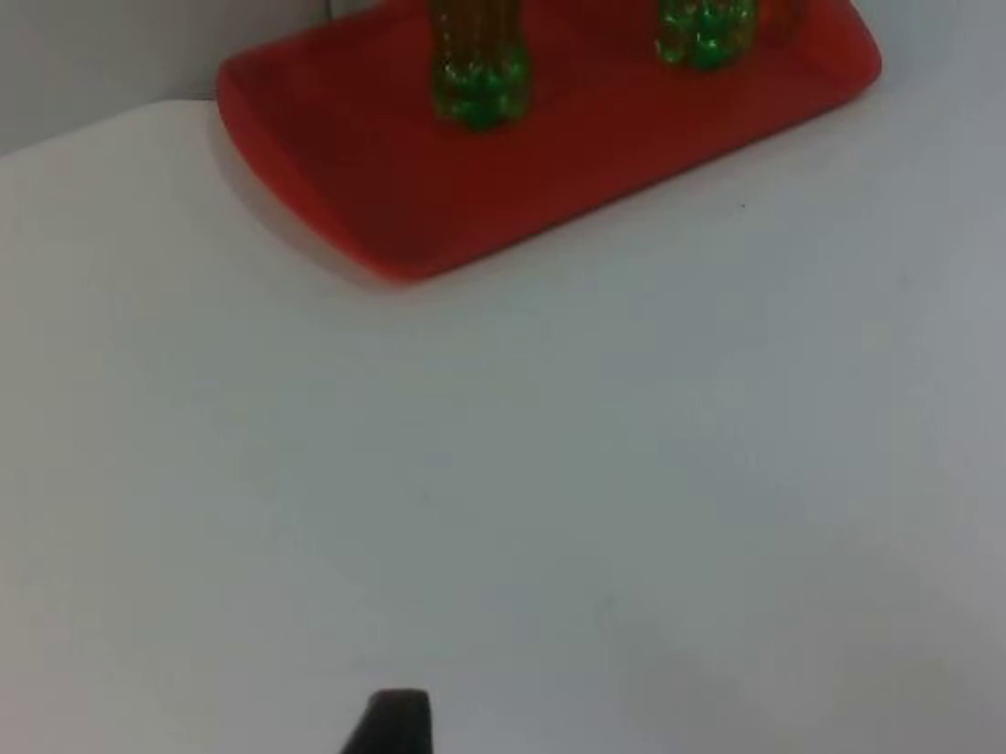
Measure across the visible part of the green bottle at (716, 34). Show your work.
Actual size: about 5.8 cm
Edge pixels: (660, 34), (753, 34)
Apparent size = 753 - 660 = 93 px
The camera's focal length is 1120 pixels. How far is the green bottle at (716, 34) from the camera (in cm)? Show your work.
Depth = focal length * actual size / apparent size = 1120 * 5.8 / 93 = 69.8 cm
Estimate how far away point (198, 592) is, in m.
0.486
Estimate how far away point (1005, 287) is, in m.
0.577
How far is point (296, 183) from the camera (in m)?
0.626
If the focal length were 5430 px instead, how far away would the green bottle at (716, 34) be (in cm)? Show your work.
Depth = focal length * actual size / apparent size = 5430 * 5.8 / 93 = 338.6 cm
